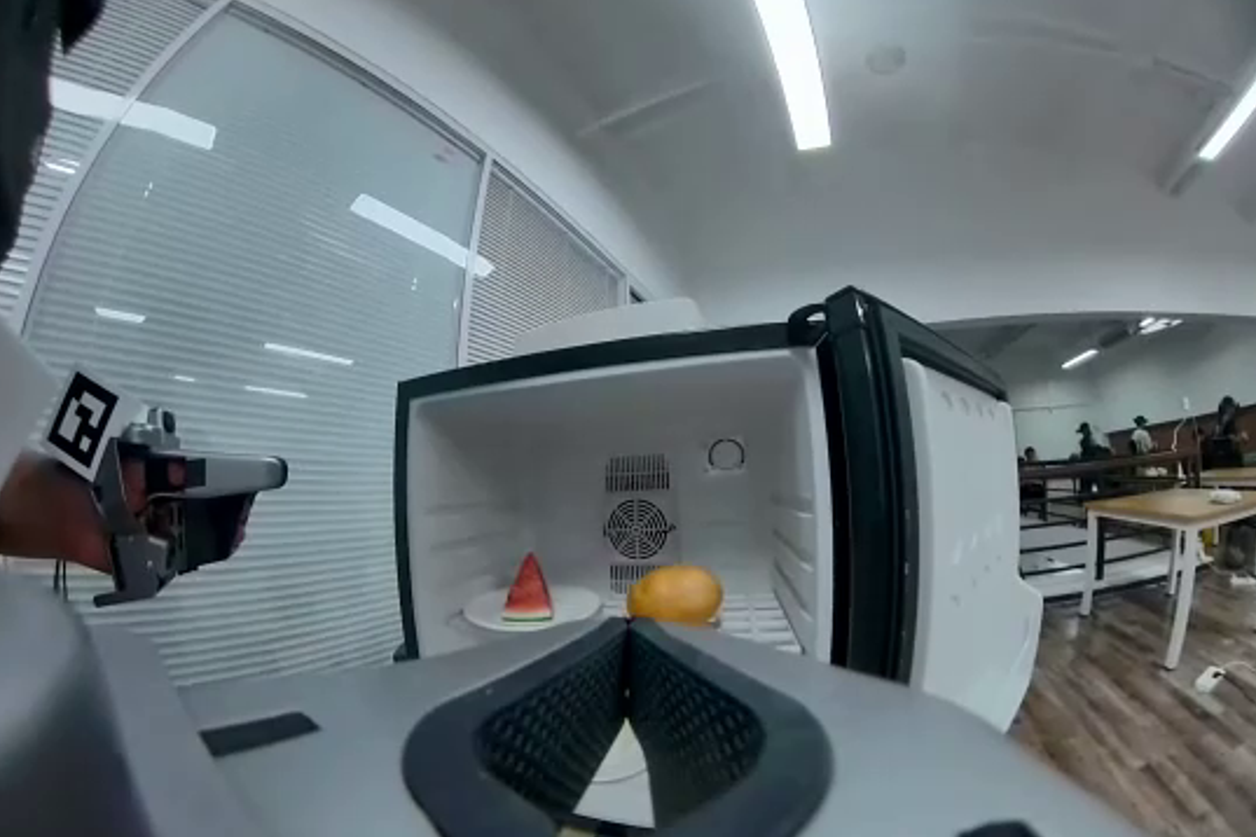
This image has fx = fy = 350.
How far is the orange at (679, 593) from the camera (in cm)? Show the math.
Actual span ≈ 8.3 cm
Endpoints: (630, 587), (720, 599)
Apparent span = √((720 − 630)² + (599 − 587)²) = 91 px
Depth = focal length × actual span / apparent span = 350 × 8.3 / 91 = 31.9 cm
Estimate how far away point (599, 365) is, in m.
0.281
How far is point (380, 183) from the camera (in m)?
0.751
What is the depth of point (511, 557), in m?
0.463
